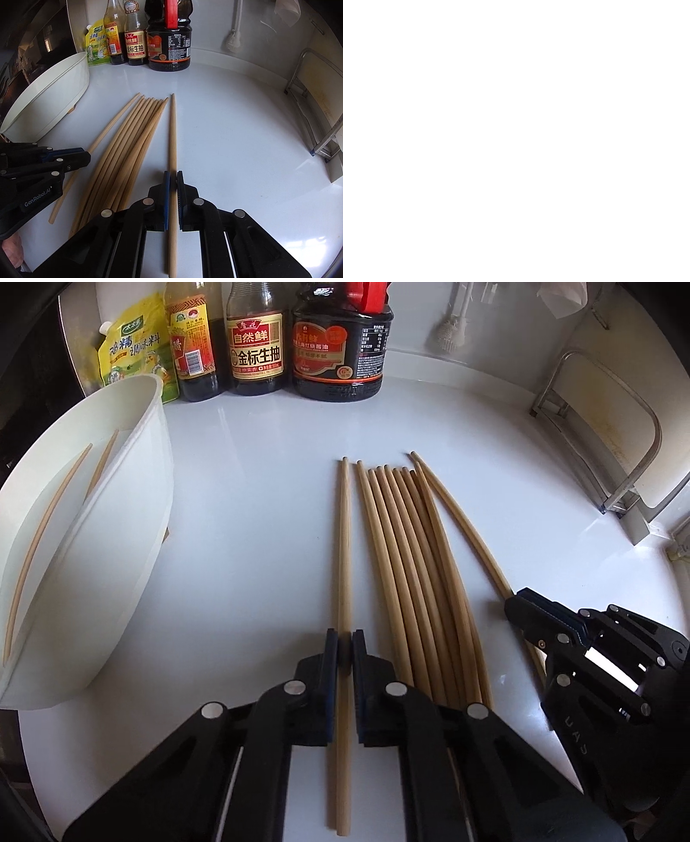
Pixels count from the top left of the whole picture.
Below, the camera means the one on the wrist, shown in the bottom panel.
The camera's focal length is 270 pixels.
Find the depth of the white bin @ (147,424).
About 86 millimetres

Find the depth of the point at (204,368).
About 195 millimetres

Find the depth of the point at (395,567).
About 146 millimetres

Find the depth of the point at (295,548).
About 151 millimetres

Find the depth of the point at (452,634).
About 129 millimetres

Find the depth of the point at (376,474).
About 182 millimetres

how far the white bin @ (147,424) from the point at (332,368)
About 183 millimetres

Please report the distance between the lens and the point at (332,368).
About 196 millimetres

